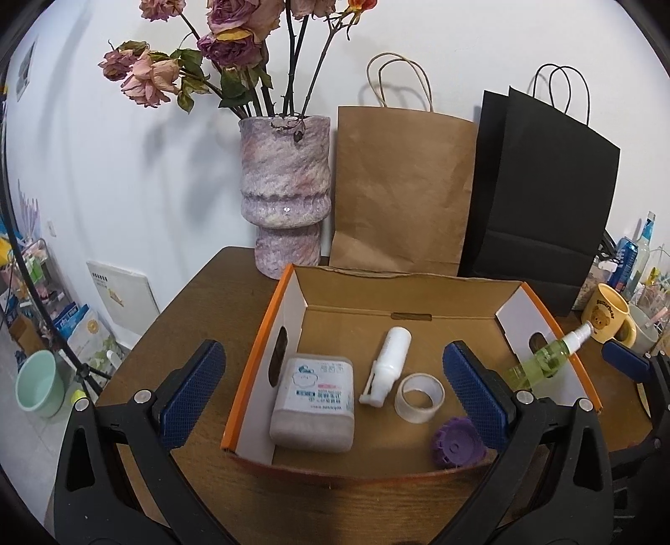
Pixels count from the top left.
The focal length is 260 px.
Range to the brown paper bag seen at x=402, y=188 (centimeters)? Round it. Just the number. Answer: 33
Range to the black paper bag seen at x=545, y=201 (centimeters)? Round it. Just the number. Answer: 26
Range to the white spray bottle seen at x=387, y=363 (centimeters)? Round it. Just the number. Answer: 23
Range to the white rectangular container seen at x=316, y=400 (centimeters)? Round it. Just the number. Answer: 18
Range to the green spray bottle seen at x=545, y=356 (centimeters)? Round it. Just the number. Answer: 18
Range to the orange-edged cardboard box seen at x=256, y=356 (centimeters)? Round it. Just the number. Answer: 18
